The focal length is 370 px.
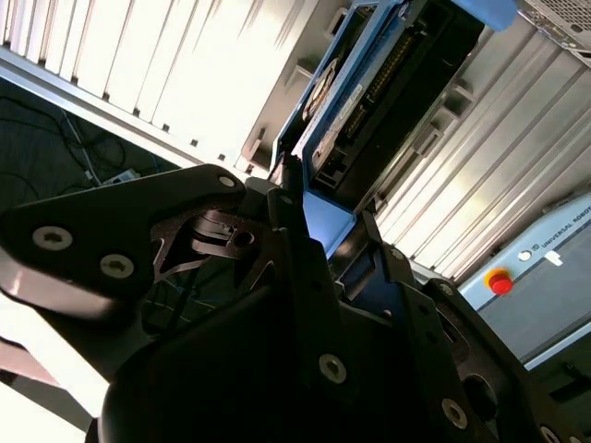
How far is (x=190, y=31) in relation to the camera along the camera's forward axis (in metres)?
0.412

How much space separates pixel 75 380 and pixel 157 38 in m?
0.441

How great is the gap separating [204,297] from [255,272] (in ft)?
5.385

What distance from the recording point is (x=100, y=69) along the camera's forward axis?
435 millimetres

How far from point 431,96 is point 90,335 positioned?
0.120m

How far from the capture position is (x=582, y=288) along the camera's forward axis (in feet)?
1.781

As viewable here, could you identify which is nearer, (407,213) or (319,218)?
(319,218)

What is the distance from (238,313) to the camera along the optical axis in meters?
0.077

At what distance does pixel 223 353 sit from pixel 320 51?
1.343ft

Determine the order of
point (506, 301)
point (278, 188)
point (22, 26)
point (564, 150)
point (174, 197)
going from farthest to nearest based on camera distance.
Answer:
point (506, 301) > point (564, 150) > point (22, 26) > point (278, 188) > point (174, 197)

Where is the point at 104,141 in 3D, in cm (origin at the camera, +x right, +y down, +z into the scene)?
(-69.6, -28.6, 133.7)

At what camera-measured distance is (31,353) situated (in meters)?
0.069

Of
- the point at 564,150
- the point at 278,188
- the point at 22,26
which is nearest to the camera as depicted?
the point at 278,188

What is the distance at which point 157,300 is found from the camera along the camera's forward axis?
169.9 cm

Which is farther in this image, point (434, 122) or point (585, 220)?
point (585, 220)

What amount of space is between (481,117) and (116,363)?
0.491 m

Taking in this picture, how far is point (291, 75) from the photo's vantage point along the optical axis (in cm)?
42.8

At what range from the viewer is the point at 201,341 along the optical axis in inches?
2.65

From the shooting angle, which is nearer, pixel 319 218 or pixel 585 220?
pixel 319 218

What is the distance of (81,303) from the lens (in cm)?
6.3

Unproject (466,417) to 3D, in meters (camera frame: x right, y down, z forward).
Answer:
(0.034, 0.039, 0.070)

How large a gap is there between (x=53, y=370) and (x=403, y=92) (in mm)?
124

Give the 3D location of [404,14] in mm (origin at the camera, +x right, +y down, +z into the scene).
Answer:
(37, -69, 121)
